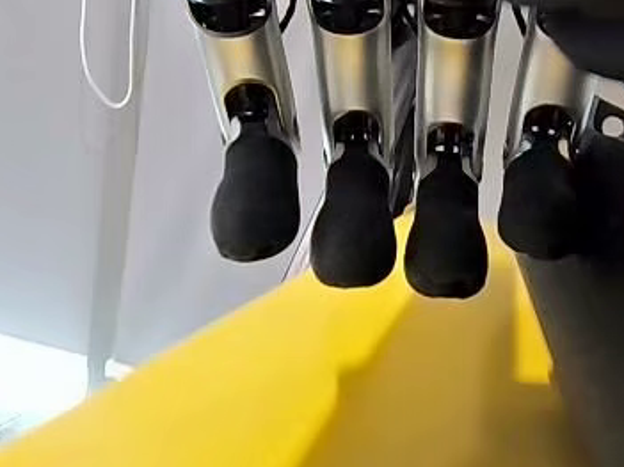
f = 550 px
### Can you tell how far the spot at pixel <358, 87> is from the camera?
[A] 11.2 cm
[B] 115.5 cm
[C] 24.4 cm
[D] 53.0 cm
A

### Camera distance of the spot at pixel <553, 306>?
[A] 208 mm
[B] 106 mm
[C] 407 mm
B

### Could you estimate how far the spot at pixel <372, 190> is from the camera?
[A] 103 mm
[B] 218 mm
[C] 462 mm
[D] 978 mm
A

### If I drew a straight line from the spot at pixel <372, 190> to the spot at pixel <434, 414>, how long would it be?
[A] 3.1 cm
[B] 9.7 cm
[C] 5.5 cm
C

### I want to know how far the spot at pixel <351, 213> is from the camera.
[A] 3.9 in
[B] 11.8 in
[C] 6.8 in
A

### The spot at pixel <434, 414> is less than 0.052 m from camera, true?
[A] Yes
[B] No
B

